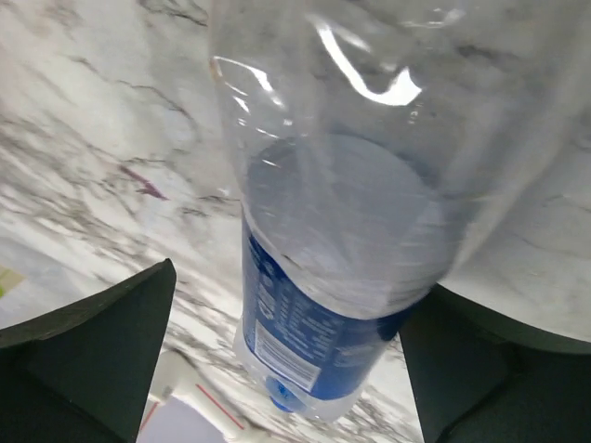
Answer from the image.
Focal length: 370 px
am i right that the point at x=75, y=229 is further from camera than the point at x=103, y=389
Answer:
yes
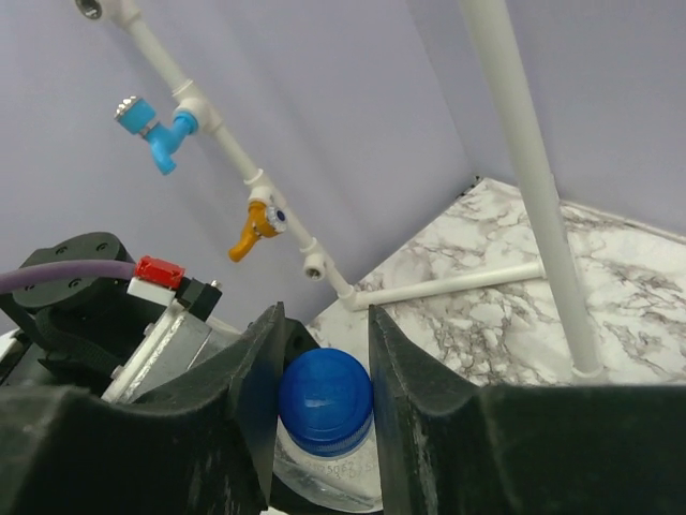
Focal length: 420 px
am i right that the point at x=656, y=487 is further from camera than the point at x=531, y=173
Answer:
no
